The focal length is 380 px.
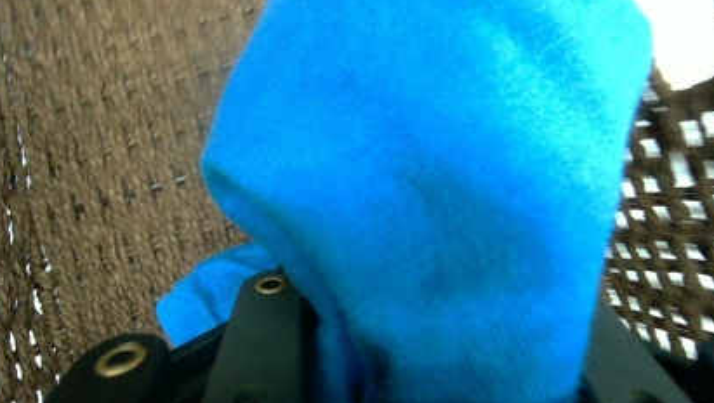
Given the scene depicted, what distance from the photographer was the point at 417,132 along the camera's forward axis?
0.061 meters

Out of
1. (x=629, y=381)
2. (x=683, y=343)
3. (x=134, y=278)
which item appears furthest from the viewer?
(x=134, y=278)

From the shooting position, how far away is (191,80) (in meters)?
0.188

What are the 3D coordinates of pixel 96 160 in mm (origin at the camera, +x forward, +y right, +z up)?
(181, -126, 20)

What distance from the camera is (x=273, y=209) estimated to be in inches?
2.75

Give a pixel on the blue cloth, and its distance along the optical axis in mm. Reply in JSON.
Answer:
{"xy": [442, 193], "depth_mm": 60}

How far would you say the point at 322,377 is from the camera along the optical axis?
0.072 meters

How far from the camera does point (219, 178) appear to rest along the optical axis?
0.075 m

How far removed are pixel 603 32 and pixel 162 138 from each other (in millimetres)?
184

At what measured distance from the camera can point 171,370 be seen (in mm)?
67

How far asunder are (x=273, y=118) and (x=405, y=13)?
1.16 inches

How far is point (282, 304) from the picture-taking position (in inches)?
3.01

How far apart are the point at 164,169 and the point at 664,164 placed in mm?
214

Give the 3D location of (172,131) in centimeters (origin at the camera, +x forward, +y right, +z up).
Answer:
(18.5, -9.1, 3.5)

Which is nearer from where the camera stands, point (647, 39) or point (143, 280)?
point (647, 39)

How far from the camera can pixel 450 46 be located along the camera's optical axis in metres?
0.060

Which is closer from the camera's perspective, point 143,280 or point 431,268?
point 431,268
